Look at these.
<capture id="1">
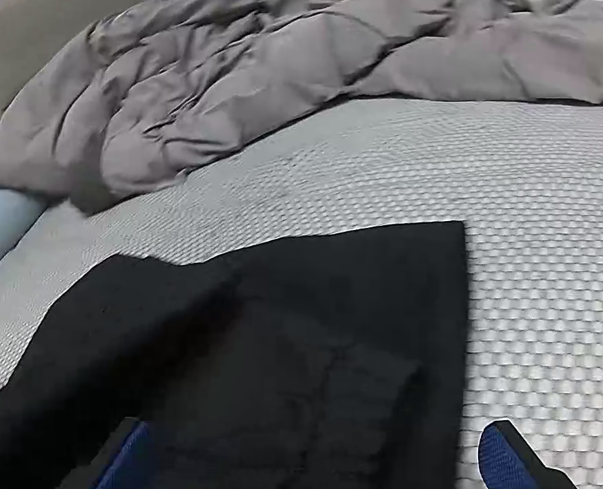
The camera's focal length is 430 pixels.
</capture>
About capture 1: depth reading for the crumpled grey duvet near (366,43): 56 centimeters
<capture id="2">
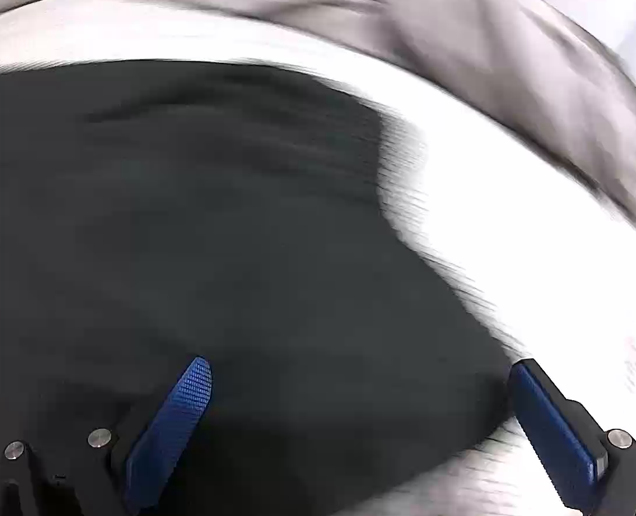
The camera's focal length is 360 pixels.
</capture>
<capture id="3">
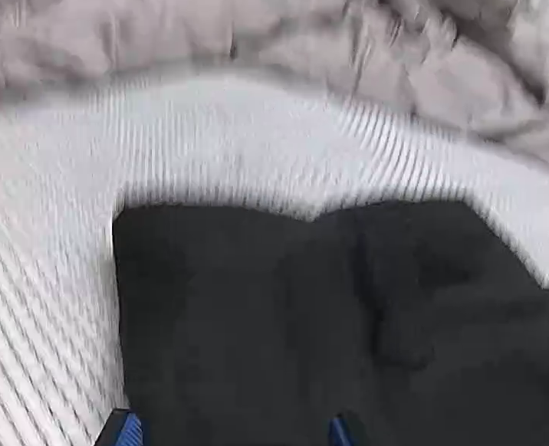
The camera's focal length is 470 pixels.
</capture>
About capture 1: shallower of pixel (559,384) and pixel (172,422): pixel (559,384)
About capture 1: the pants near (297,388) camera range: 20 centimeters
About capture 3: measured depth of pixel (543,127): 63 centimeters
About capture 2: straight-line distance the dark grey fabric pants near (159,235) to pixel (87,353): 6 centimeters
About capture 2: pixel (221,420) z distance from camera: 10 centimeters
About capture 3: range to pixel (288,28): 60 centimeters
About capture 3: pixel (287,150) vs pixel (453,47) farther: pixel (453,47)
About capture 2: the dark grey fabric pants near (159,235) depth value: 14 centimeters
